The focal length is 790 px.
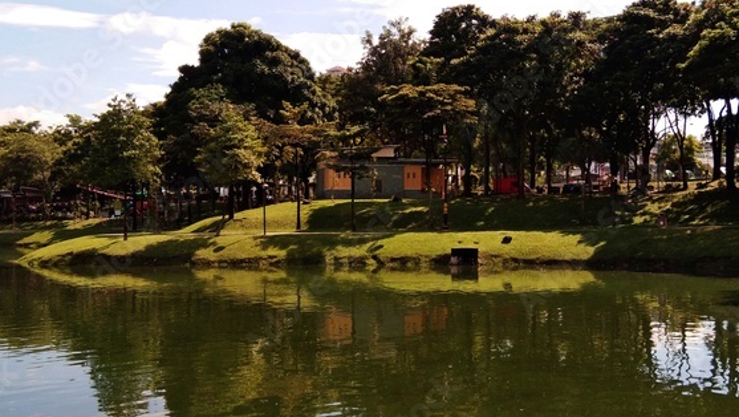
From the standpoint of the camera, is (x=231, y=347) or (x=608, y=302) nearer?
(x=231, y=347)

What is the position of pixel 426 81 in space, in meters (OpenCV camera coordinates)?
(4.76, -10.41, 64.41)

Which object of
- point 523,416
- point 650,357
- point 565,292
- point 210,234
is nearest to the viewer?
point 523,416

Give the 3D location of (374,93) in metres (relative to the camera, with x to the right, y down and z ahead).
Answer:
(0.60, -10.64, 73.11)

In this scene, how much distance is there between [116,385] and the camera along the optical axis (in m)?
19.0

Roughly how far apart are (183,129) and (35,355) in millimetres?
49594

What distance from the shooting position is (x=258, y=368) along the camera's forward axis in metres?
20.1

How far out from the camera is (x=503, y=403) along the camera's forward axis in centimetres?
1604

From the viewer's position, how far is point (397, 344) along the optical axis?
2276 cm

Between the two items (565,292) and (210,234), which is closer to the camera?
(565,292)

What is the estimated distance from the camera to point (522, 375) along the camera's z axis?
18.5 m

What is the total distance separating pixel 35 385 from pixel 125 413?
4188mm

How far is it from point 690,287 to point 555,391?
66.6ft

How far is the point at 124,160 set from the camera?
201 feet

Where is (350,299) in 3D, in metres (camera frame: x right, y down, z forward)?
(-0.72, 3.78, 32.98)

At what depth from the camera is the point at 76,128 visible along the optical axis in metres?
80.4

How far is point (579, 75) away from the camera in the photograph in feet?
209

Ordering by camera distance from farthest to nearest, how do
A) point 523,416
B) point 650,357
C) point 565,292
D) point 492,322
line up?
point 565,292, point 492,322, point 650,357, point 523,416

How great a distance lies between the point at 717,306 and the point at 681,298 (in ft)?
8.16

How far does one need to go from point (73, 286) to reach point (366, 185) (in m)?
33.9

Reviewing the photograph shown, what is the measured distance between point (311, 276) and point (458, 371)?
79.3 feet

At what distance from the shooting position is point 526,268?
44.6 meters

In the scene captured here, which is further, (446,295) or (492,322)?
(446,295)
